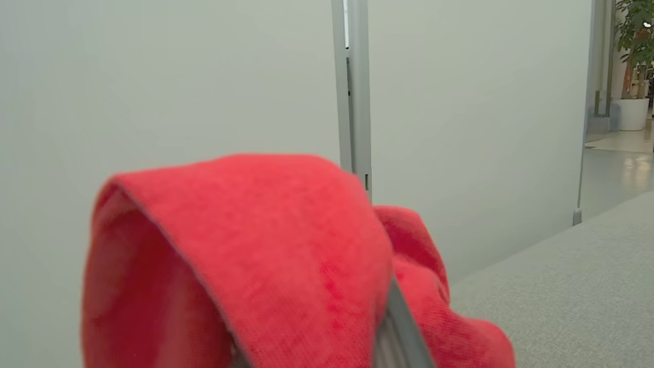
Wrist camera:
### From the camera, how far is the point at (6, 49)? Use meters. Tell me briefly.
It's about 0.473 m away.

### Distance of the point at (488, 131) from camera < 2 m?
Yes.

### how much further back is the point at (558, 62) compared to the point at (72, 167)
Use meters. Tell me briefly.
Approximately 0.693 m.

